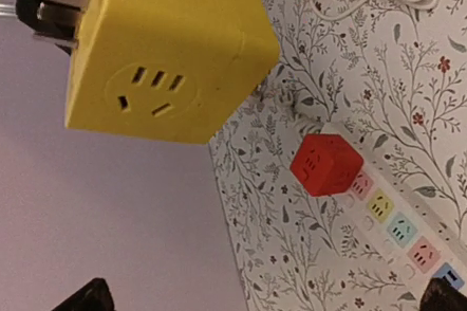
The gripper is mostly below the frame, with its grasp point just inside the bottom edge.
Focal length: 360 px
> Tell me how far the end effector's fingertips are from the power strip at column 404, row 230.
Approximately 34.5cm.
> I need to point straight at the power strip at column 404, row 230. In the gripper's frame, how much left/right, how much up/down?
It's 16.0cm right and 19.4cm down.
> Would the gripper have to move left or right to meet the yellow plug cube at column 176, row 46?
Left, I think.
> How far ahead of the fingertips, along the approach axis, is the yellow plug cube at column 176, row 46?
3.7cm forward.
